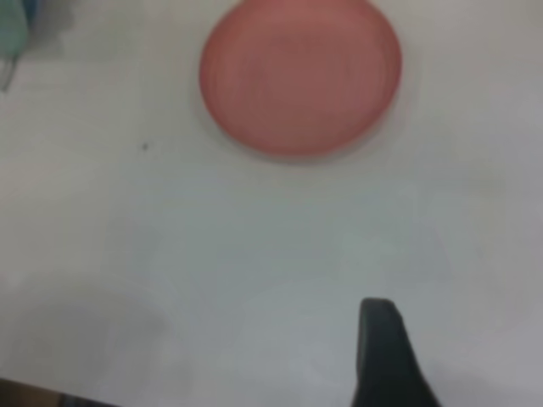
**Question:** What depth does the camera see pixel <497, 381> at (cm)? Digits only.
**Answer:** 41.8

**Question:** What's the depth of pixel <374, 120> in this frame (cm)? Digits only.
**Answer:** 49.9

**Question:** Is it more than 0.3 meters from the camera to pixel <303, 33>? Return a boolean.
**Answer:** True

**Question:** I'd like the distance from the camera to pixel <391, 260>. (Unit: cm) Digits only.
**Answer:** 45.9

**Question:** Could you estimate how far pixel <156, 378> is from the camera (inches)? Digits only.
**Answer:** 17.8

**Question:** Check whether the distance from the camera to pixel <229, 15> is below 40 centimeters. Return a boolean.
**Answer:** False

